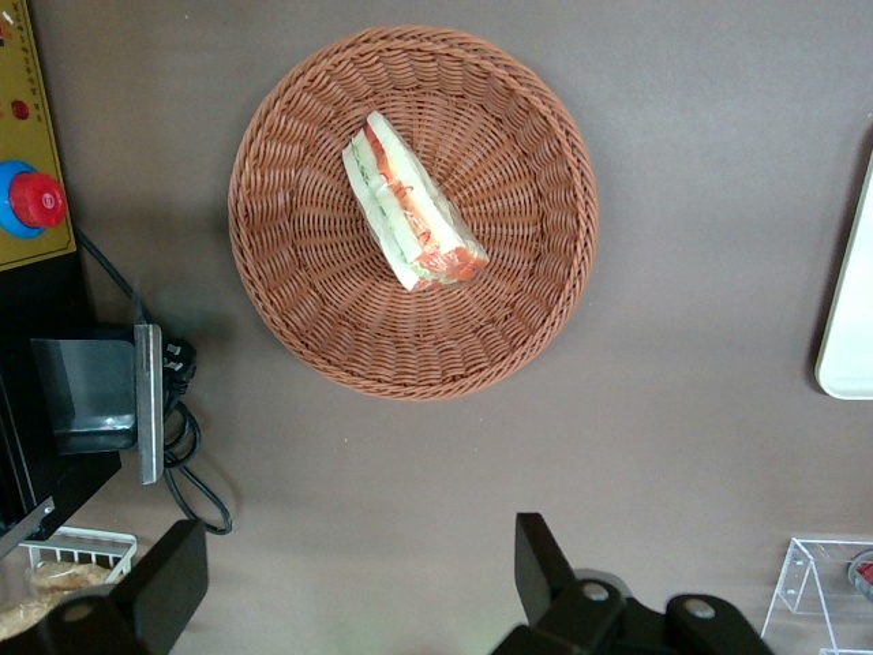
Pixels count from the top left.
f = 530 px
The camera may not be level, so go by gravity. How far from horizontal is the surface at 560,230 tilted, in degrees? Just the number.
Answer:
65
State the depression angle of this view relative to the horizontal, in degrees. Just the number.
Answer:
71
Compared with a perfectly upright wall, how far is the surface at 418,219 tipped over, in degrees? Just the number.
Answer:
48
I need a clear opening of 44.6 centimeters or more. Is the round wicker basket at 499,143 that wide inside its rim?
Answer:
No
